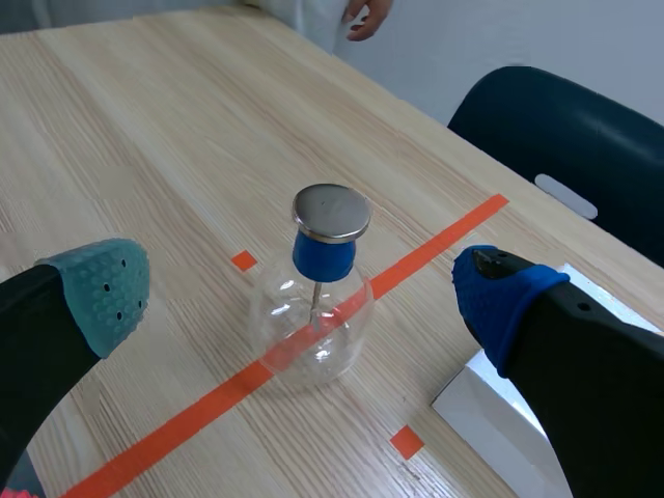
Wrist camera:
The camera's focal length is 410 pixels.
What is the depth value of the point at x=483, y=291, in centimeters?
10.2 centimeters.
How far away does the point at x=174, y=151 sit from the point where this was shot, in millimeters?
486 millimeters from the camera.
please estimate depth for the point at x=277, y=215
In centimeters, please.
Looks like 44.4 centimeters.
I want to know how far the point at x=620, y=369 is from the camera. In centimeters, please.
Its depth is about 6.7 centimeters.
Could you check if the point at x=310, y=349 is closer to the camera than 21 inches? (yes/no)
yes
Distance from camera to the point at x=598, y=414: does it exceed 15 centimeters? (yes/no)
no
